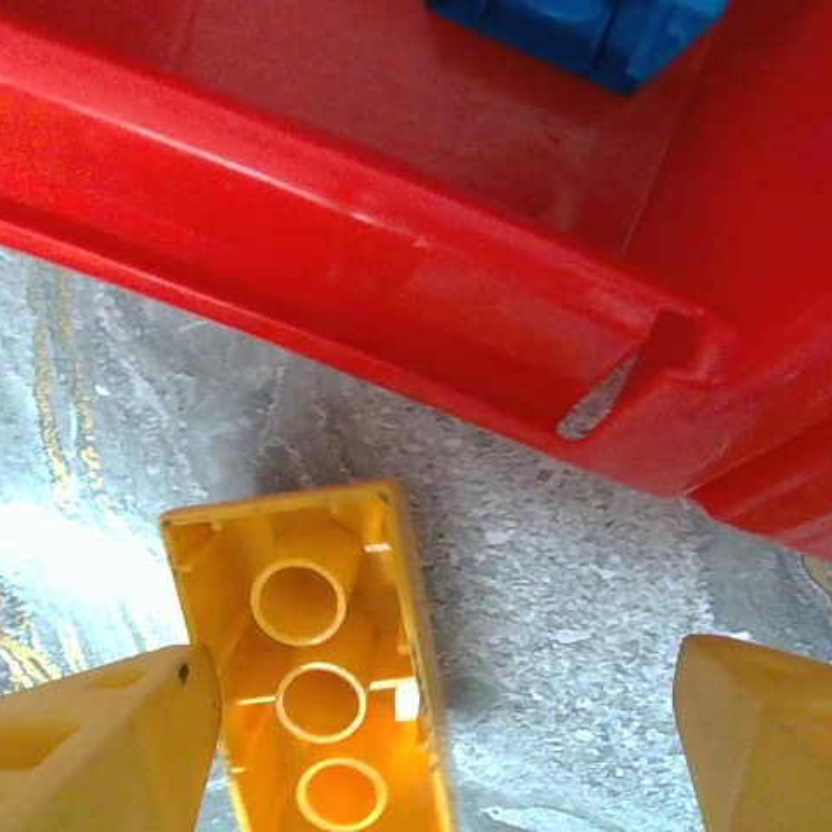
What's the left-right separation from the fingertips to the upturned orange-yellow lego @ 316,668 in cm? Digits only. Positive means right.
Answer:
-2.0
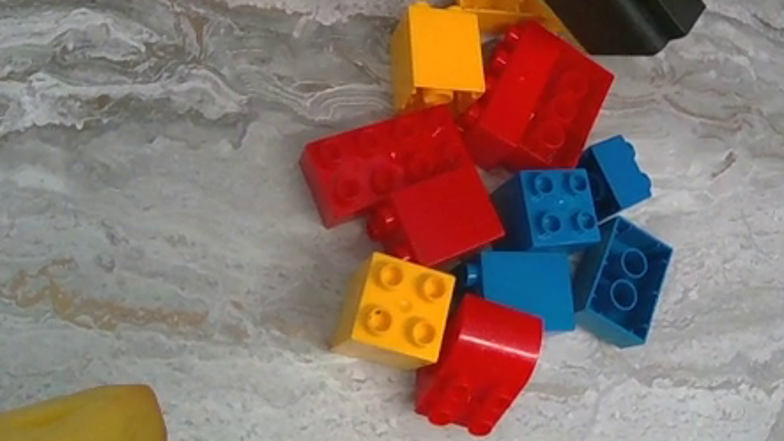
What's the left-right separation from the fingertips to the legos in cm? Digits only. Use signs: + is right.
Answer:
-0.6
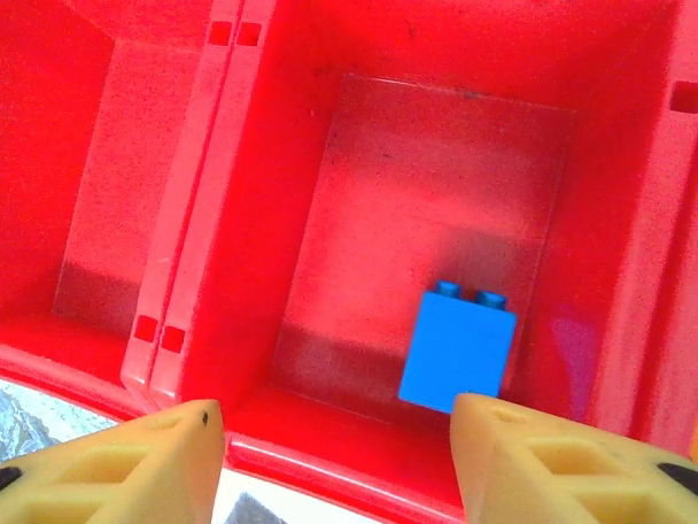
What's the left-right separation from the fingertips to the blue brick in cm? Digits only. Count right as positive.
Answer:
4.2
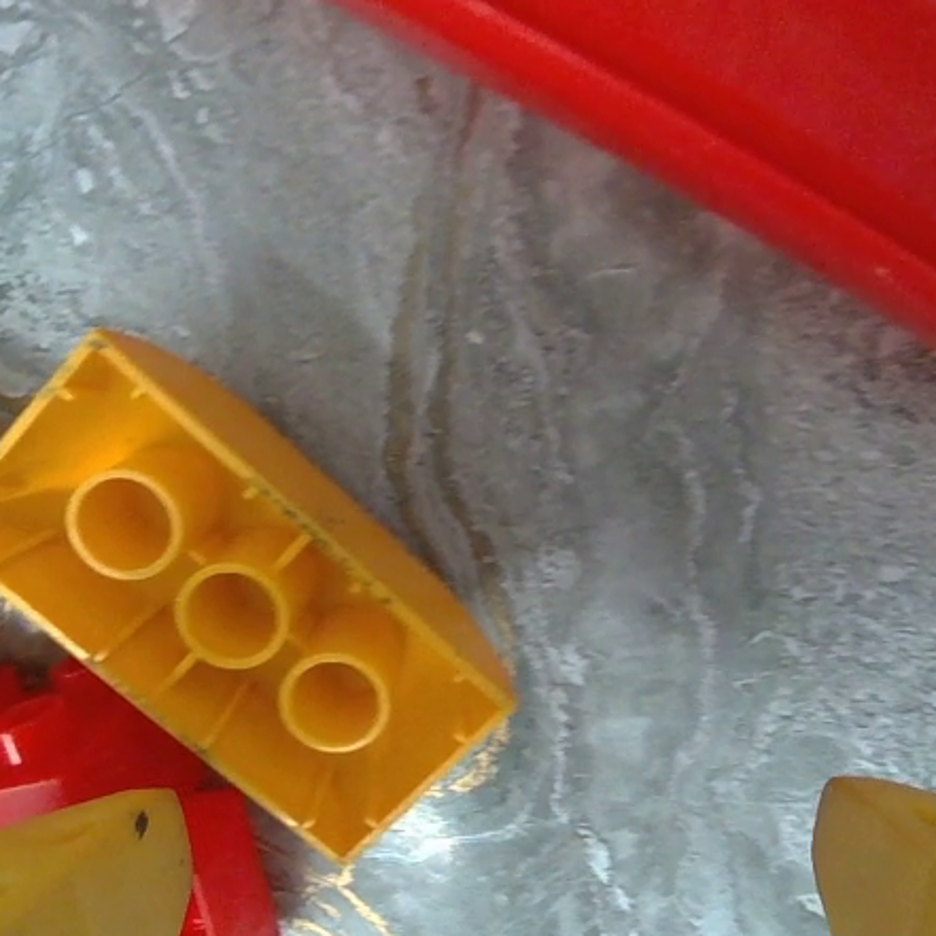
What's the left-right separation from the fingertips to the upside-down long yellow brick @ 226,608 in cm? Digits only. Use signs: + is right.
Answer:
-3.3
